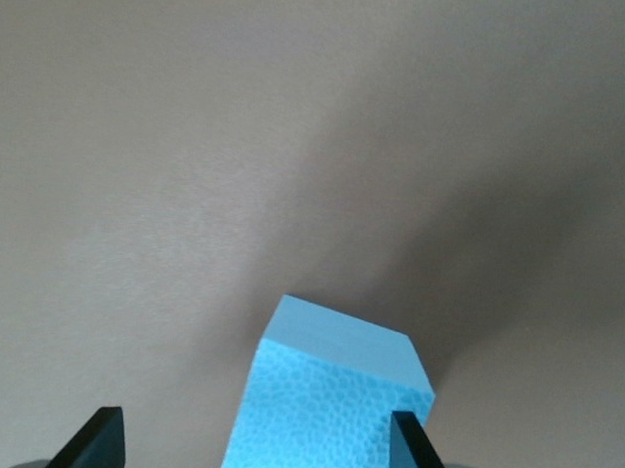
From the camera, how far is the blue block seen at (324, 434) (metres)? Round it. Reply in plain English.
0.15 m from the camera.
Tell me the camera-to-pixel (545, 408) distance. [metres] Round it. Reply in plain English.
It's roughly 0.20 m from the lens.
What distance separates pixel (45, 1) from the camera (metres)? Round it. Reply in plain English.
It's roughly 0.20 m from the lens.
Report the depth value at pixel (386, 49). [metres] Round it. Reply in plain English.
0.20 m or so.
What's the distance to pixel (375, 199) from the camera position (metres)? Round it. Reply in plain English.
I'd estimate 0.20 m.
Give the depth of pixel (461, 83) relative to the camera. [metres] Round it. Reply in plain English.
Maybe 0.19 m.
